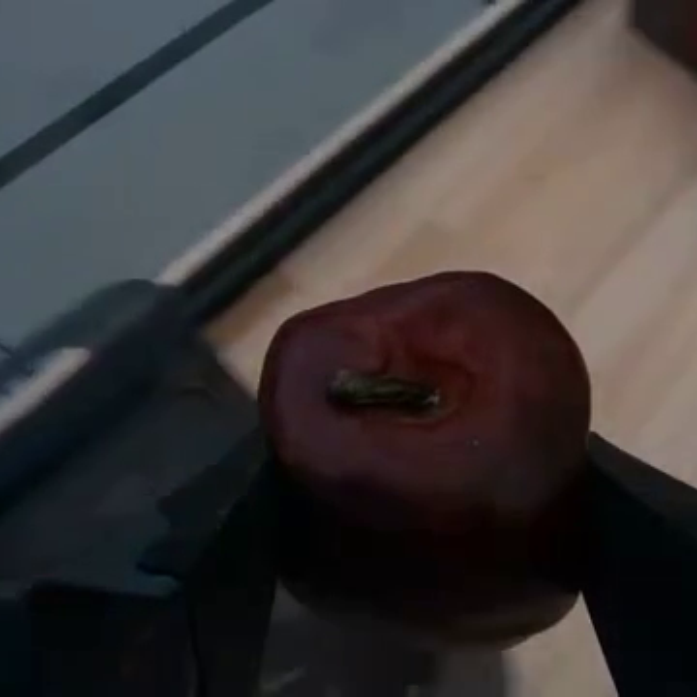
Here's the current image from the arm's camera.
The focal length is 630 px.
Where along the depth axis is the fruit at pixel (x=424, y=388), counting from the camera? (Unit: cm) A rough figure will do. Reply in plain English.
Relative to the camera, the fruit at pixel (x=424, y=388) sits at a depth of 9 cm.
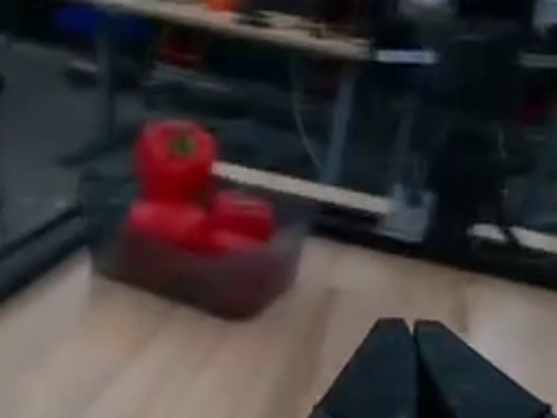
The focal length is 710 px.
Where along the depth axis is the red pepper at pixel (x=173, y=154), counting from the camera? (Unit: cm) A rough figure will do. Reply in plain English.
Relative to the camera, the red pepper at pixel (x=173, y=154) sits at a depth of 68 cm.
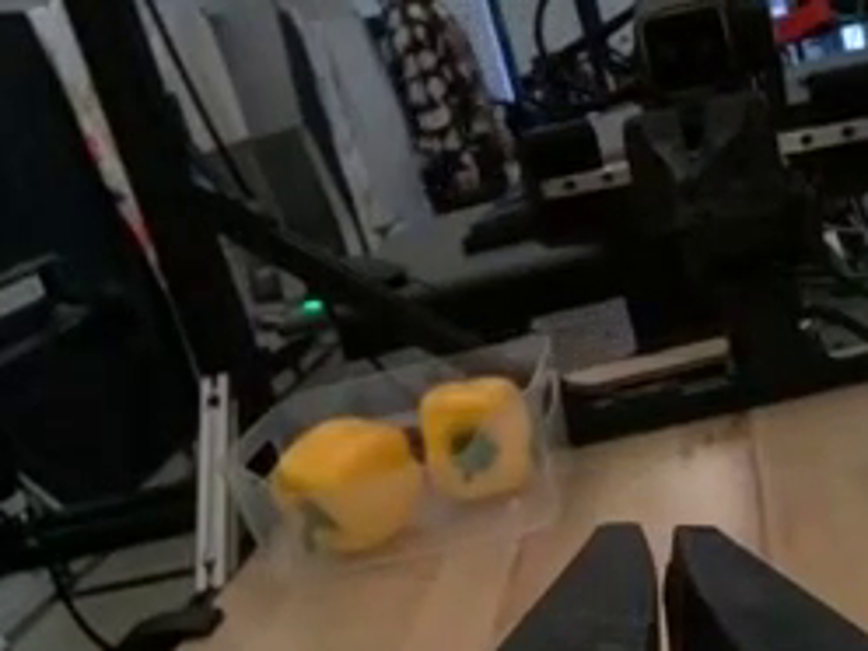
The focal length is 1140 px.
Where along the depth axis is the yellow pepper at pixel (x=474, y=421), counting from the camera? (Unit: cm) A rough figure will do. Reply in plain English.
Relative to the camera, the yellow pepper at pixel (x=474, y=421) sits at a depth of 68 cm.
